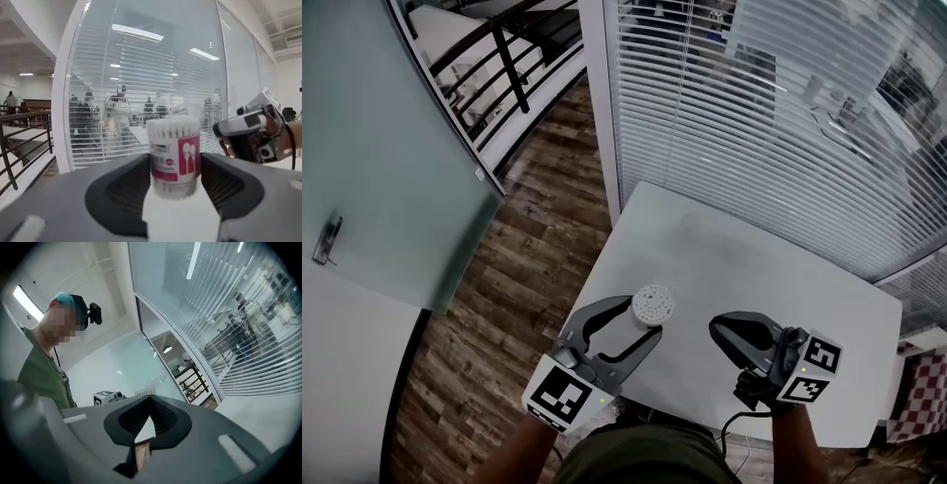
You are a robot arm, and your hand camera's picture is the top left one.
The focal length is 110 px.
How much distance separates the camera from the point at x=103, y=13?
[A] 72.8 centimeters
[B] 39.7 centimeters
B
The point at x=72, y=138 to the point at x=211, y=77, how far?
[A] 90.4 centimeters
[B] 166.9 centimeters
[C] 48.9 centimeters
A
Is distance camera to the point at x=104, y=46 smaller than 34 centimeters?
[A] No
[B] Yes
A
